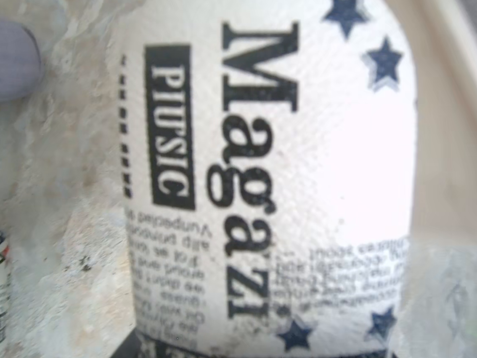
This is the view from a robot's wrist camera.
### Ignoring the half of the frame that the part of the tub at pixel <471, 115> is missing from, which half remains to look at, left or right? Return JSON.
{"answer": "right"}

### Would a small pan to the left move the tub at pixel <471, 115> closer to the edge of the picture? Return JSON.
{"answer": "yes"}

